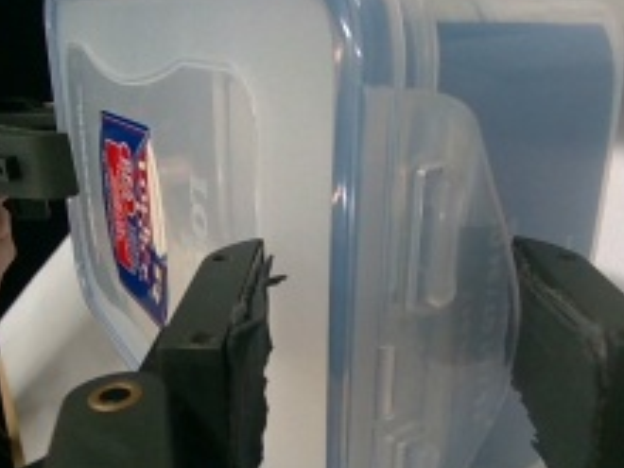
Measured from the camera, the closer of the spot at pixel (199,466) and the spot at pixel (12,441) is the spot at pixel (199,466).
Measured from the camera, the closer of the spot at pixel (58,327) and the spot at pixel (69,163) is the spot at pixel (69,163).
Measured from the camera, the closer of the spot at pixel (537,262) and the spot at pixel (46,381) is the spot at pixel (537,262).
